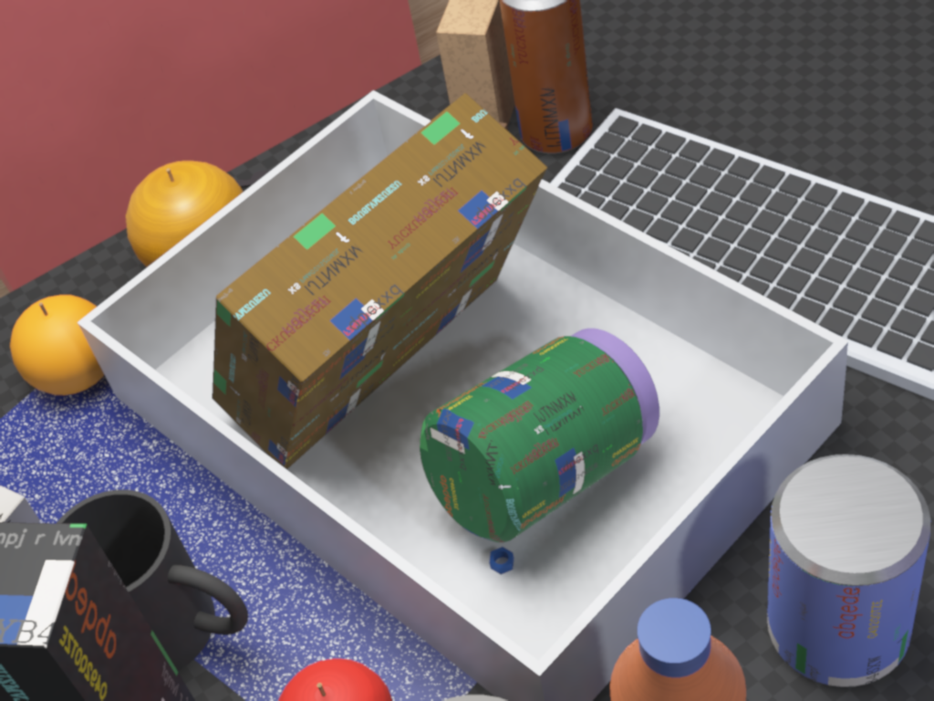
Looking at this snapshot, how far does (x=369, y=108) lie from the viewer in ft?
3.27

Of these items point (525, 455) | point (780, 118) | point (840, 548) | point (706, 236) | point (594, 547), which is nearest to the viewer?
point (840, 548)

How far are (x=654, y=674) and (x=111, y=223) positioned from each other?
1600mm

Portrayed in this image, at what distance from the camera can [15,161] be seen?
75.34 inches

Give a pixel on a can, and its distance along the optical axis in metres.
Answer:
(845, 569), 0.673 metres

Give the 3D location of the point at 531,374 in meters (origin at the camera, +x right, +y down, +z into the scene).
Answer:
(0.035, 0.013, 0.795)

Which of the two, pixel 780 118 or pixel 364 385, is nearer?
pixel 364 385

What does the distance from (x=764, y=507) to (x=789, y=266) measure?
17.6 cm

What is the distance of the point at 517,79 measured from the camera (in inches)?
39.35

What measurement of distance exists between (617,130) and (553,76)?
70mm

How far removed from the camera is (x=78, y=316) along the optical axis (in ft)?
3.04

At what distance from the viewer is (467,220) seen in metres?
0.81

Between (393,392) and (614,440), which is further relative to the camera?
(393,392)

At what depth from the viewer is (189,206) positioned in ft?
3.13

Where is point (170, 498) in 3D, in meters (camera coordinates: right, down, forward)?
(-0.182, 0.091, 0.892)

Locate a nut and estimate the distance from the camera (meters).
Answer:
(498, 555), 0.826 meters

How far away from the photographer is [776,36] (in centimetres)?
109.2

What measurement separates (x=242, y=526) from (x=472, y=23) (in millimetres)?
377

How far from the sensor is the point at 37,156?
75.94 inches
